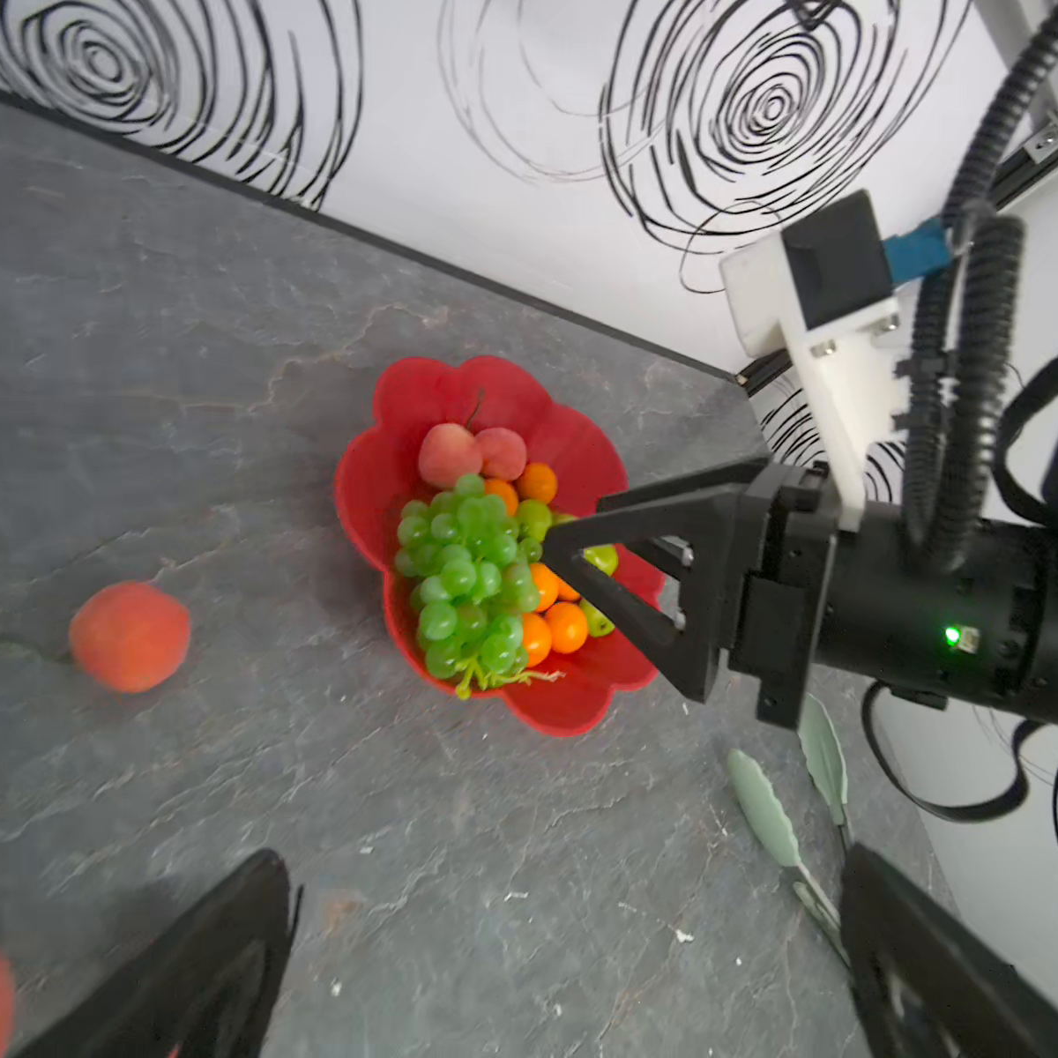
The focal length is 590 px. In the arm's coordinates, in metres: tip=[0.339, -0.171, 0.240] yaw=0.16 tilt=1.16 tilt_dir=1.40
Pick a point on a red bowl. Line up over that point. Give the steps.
Red bowl: pixel (423, 394)
Going straight down, the gripper lands at: (224, 933)
Error right in the picture ≈ 0.030 m
Error up in the picture ≈ 0.283 m
Picture right, in the arm's axes = (cos(yaw), sin(yaw)) = (cos(0.16), sin(0.16)) = (0.987, 0.159)
Picture up, in the arm's axes = (-sin(yaw), cos(yaw)) = (-0.159, 0.987)
Move = error right · picture right + error up · picture up = 0.030 · (0.987, 0.159) + 0.283 · (-0.159, 0.987) = (-0.015, 0.284) m
Target = tip + move = (0.339, -0.171) + (-0.015, 0.284) = (0.324, 0.113) m
Length of the move = √((-0.015)² + 0.284²) = 0.284 m
Lined up already (within 0.02 m)? 0.284 ≥ 0.02, so no
